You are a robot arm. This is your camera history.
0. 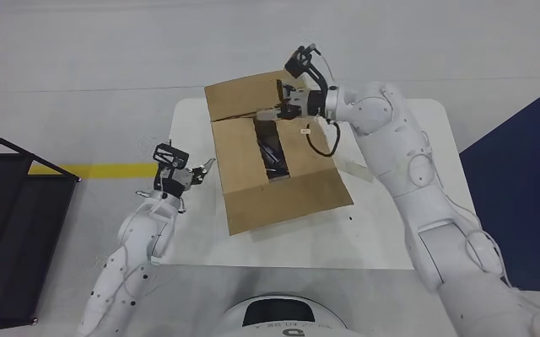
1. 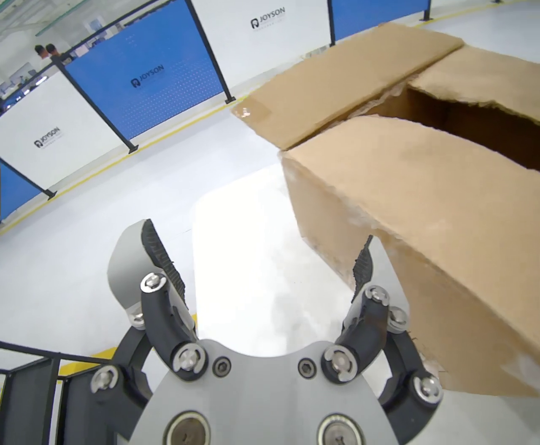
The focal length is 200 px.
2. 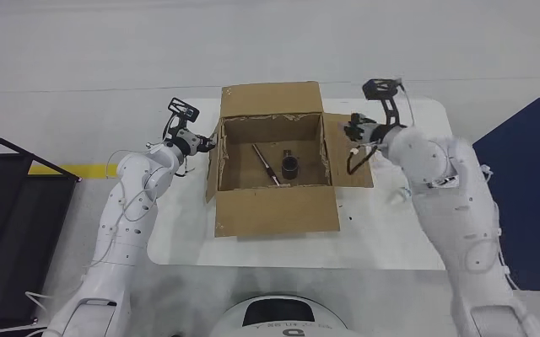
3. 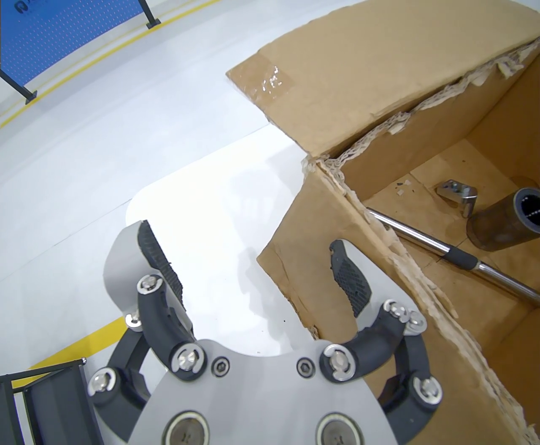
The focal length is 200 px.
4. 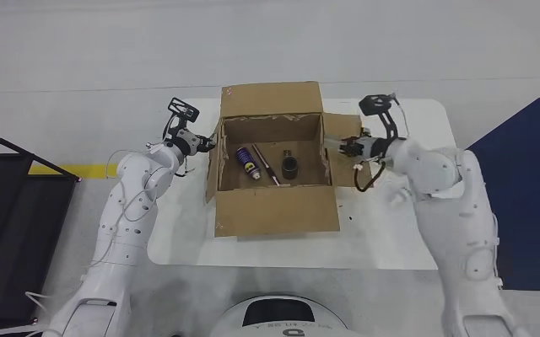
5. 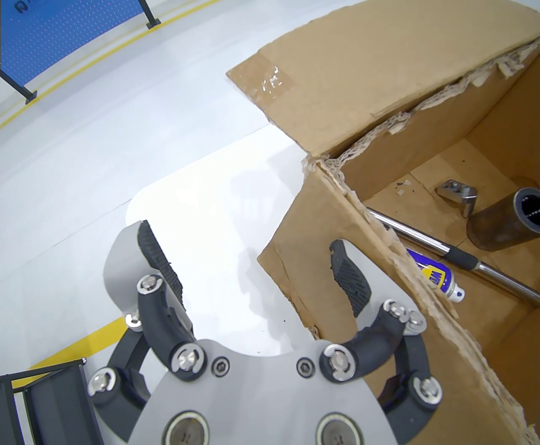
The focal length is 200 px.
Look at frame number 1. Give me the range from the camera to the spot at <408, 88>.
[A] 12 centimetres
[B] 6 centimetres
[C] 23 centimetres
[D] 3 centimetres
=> C
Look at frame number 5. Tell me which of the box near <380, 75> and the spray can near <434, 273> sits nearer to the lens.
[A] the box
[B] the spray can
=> A
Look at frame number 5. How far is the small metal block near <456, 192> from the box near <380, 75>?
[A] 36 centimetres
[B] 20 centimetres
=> B
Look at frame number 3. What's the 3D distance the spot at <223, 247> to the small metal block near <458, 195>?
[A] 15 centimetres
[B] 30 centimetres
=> B
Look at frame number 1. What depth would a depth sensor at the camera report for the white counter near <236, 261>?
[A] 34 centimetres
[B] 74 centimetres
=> A
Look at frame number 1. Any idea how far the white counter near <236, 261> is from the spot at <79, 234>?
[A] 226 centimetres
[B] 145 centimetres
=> A
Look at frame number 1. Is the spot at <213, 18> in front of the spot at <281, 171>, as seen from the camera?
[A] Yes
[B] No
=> B
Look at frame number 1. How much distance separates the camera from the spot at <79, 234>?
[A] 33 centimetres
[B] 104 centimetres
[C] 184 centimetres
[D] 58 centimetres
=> C
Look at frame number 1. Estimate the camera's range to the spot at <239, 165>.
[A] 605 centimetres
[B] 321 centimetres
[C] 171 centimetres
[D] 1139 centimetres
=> C
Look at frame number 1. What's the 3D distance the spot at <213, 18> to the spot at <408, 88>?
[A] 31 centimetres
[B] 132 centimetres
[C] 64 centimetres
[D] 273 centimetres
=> D
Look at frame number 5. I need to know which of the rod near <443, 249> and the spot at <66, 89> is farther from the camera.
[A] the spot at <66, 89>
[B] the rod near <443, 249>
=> A
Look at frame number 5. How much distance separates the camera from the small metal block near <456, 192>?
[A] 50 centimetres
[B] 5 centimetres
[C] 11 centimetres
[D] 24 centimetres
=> D
